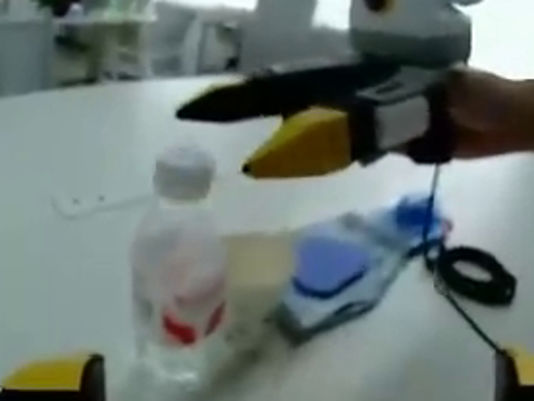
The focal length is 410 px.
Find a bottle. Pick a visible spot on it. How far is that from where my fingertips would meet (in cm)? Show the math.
Where the fingertips would meet: at (280, 342), depth ≈ 12.4 cm
Bottle: at (178, 257), depth ≈ 21.9 cm
Ahead = object depth − fingertip depth = 21.9 − 12.4 = 9.5 cm
Right of the fingertips ≈ -5.8 cm
Down from the fingertips ≈ -1.0 cm
Straight-line distance = √(ahead² + right² + down²) = √(9.5² + (-5.8)² + (-1.0)²) = 11.2 cm
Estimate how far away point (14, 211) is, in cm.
41.8
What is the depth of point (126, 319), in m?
0.32
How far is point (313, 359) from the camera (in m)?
0.33
